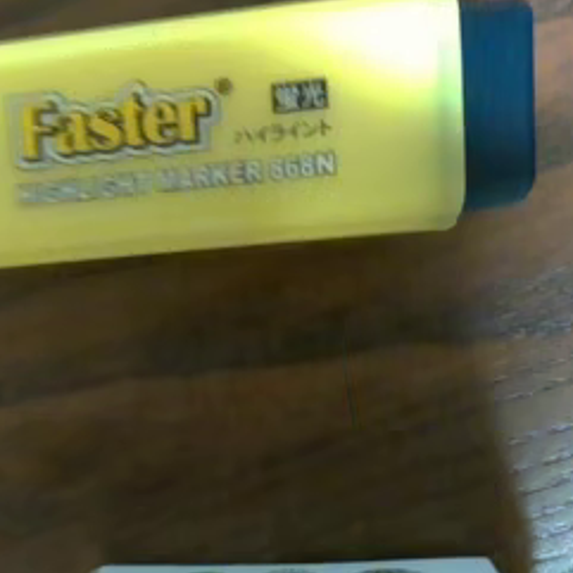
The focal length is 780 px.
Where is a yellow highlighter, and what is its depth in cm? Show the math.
Pixel: (315, 117)
Edge pixels: (16, 44), (43, 261)
Apparent size = sqrt((43 - 16)^2 + (261 - 44)^2) = 219 px
Physical size: about 2.4 cm
Depth = focal length * physical size / apparent size = 780 * 2.4 / 219 = 8.5 cm
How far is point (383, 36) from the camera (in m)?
0.08
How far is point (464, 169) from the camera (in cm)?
8.3
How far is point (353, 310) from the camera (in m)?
0.10
